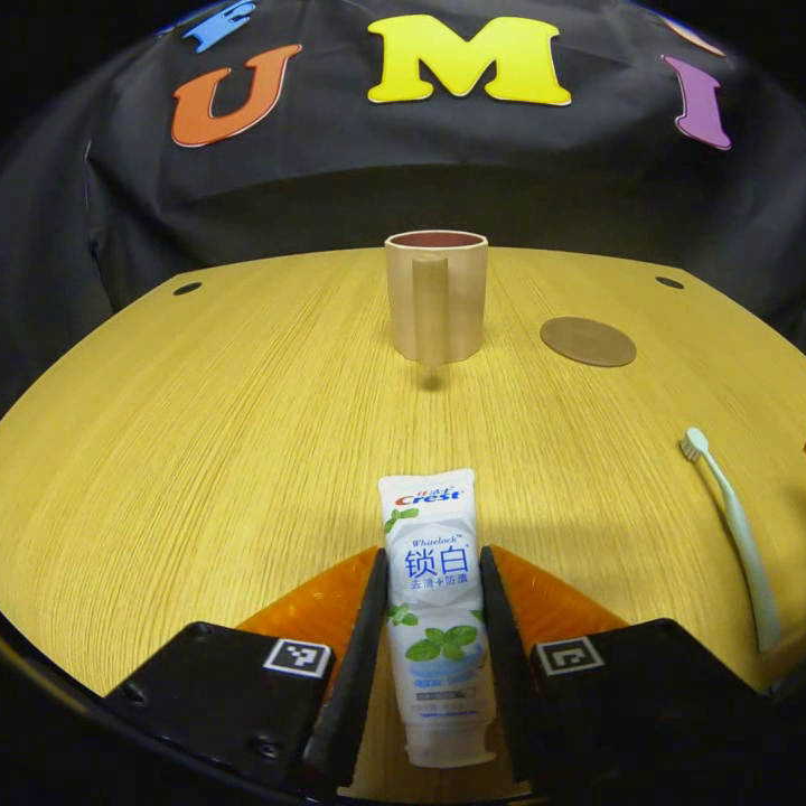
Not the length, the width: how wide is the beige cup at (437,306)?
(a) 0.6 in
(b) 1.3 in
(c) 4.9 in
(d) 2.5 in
d
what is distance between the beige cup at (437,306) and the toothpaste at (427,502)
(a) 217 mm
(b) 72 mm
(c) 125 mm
c
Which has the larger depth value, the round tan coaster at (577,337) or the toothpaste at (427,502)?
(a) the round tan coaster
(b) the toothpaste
a
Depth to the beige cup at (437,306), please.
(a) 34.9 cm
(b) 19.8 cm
b
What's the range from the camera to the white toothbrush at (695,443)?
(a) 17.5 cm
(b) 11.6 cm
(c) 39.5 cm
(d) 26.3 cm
a
